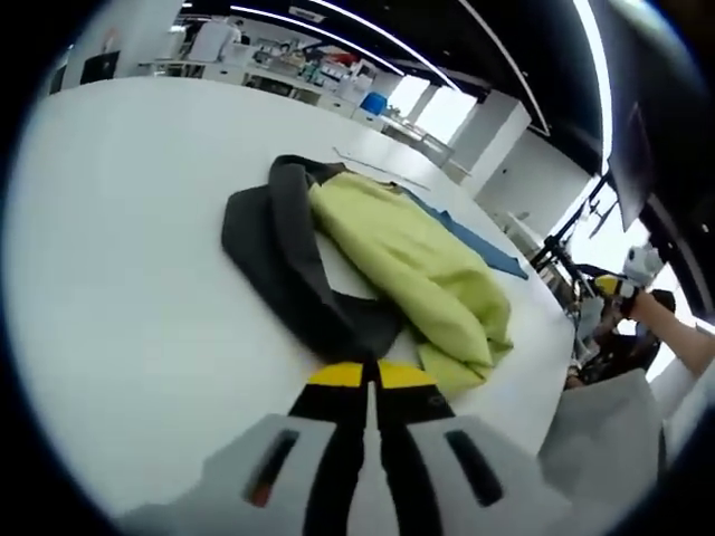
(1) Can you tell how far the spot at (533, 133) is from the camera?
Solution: 153.6in
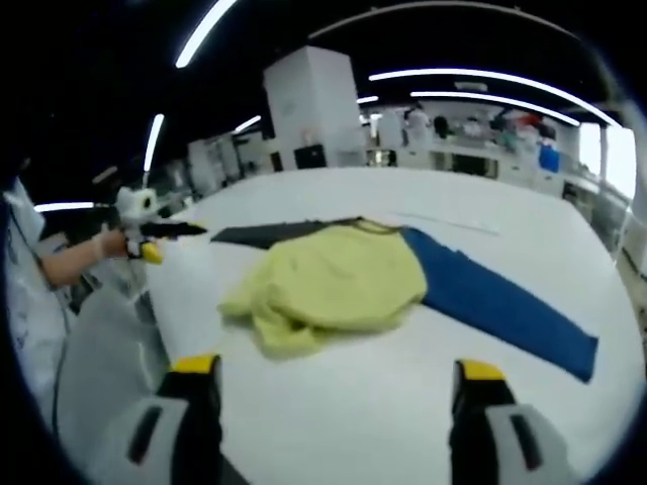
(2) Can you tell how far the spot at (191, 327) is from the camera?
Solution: 11.4in
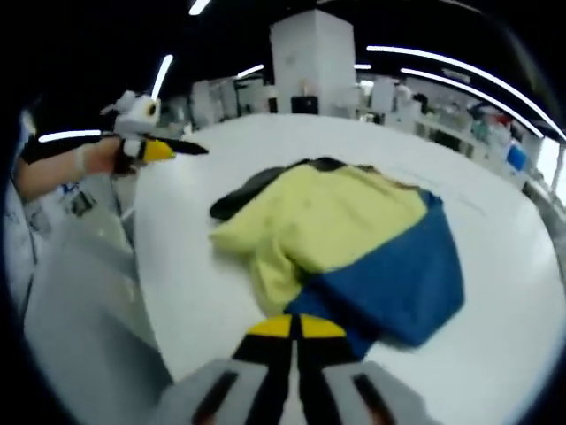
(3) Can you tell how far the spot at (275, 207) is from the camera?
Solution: 11.0in
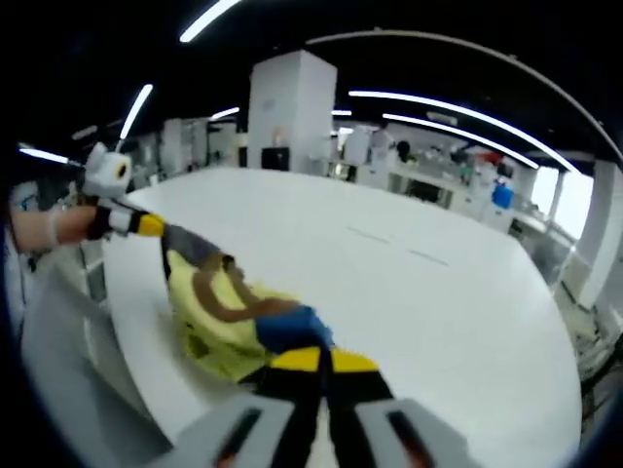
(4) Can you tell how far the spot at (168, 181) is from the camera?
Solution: 47.9in
